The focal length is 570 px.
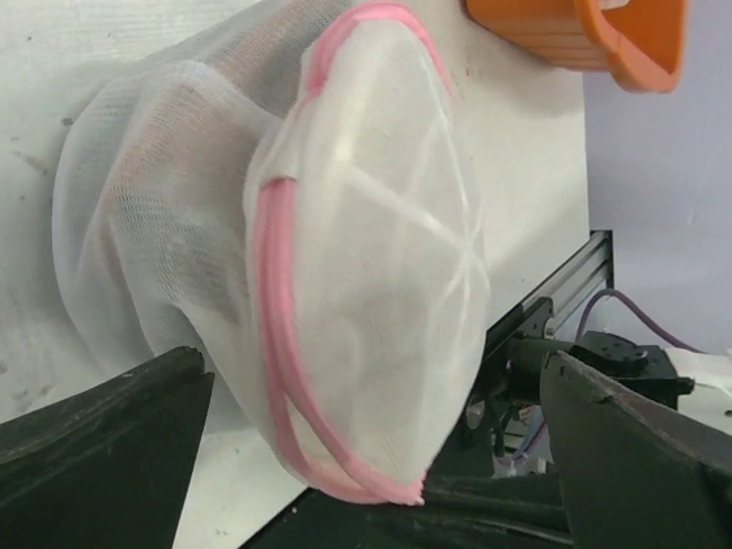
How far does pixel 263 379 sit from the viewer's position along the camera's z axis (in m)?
0.152

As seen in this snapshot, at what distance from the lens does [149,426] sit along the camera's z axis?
11.5 cm

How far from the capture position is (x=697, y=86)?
0.613 metres

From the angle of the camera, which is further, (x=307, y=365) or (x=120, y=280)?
(x=120, y=280)

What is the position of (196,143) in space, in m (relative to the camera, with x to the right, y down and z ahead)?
(-0.047, -0.037, 0.163)

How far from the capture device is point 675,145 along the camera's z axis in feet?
2.123

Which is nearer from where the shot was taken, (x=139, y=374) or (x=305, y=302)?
(x=139, y=374)

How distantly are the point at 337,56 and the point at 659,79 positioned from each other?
428 mm

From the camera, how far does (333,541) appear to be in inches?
14.01

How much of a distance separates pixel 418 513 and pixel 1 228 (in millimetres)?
182

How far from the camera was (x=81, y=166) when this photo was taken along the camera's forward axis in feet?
0.647

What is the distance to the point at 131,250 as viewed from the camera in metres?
0.167

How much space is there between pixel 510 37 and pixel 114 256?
38.9cm

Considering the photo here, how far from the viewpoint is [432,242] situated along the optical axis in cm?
17.4

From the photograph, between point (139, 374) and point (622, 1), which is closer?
point (139, 374)

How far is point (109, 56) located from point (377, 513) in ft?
0.678

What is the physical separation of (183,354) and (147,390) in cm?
2.4

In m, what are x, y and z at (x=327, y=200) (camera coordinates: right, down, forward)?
(-0.010, -0.019, 0.146)

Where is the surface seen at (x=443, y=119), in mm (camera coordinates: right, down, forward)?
(25, -48, 177)

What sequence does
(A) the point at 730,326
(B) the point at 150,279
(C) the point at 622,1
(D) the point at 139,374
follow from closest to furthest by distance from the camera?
(D) the point at 139,374 < (B) the point at 150,279 < (C) the point at 622,1 < (A) the point at 730,326

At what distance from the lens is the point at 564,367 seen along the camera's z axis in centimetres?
12.8

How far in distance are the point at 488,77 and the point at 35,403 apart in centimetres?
39.7

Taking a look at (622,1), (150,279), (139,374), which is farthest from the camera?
(622,1)
